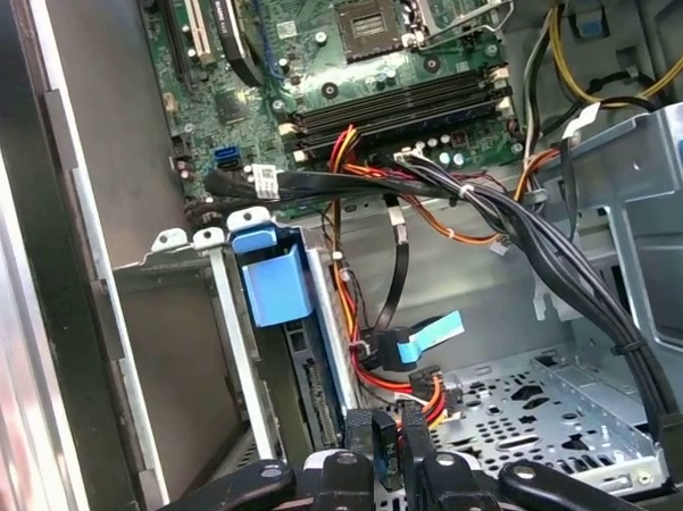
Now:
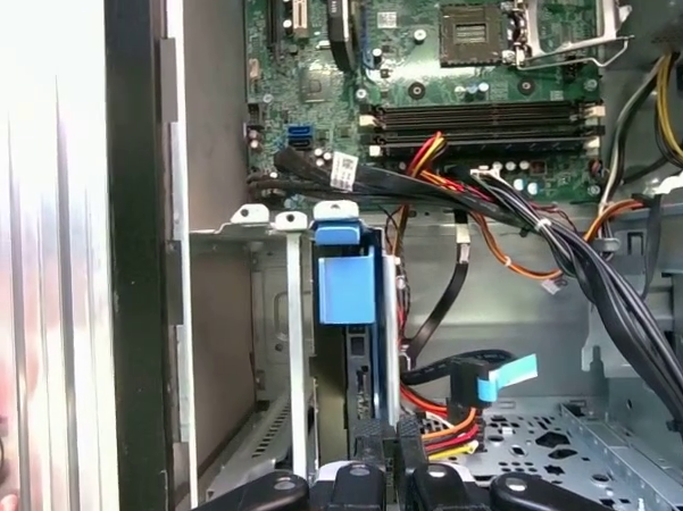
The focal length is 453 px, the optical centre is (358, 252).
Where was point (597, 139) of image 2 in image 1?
[506, 99]
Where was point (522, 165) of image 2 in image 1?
[443, 139]
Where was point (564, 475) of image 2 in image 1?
[536, 422]
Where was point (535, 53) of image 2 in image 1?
[433, 31]
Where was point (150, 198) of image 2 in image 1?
[65, 244]
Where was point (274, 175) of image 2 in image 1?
[210, 200]
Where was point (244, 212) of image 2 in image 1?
[163, 239]
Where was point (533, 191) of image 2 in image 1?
[459, 161]
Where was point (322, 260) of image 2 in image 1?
[245, 268]
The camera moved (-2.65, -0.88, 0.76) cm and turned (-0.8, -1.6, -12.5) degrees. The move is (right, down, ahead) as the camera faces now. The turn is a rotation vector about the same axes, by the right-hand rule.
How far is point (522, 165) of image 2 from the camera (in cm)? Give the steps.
In image 1: (443, 139)
Lens distortion: small
Corrected for the turn = (443, 139) rotated by (0.8, 1.6, 12.5) degrees = (480, 154)
Disparity in x = 480 - 522 = -42 px
Pixels from centre = 480 - 358 = 122 px
Depth = (focal length × move right - pixels from centre × move ahead) / disparity = (453 × (-2.65) - 122 × 0.76) / (-42) = (-1200.45 - 92.72) / (-42) = -1293.17 / (-42) = 30.8 cm
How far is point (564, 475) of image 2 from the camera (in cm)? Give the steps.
In image 1: (536, 422)
Lens distortion: small
Corrected for the turn = (536, 422) rotated by (0.8, 1.6, 12.5) degrees = (509, 452)
Disparity in x = 509 - 564 = -55 px
Pixels from centre = 509 - 358 = 151 px
Depth = (focal length × move right - pixels from centre × move ahead) / disparity = (453 × (-2.65) - 151 × 0.76) / (-55) = (-1200.45 - 114.76) / (-55) = -1315.21 / (-55) = 23.9 cm
